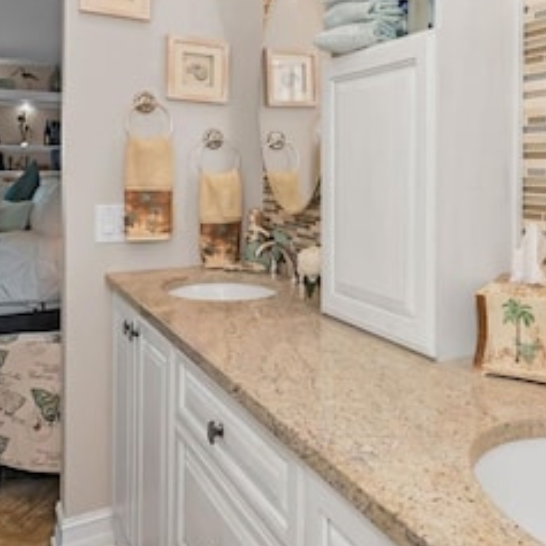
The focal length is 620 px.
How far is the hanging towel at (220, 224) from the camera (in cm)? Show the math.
Endpoints: (219, 170), (223, 267)
Actual size ~ 36.5 cm
Apparent size = sqrt((223 - 219)**2 + (267 - 170)**2) = 97 px
Distance from the camera = focal length * actual size / apparent size = 620 * 36.5 / 97 = 233.3 cm
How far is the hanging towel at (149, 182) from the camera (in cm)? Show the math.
Endpoints: (150, 136), (147, 241)
Actual size ~ 37.4 cm
Apparent size = sqrt((150 - 147)**2 + (241 - 136)**2) = 105 px
Distance from the camera = focal length * actual size / apparent size = 620 * 37.4 / 105 = 220.8 cm
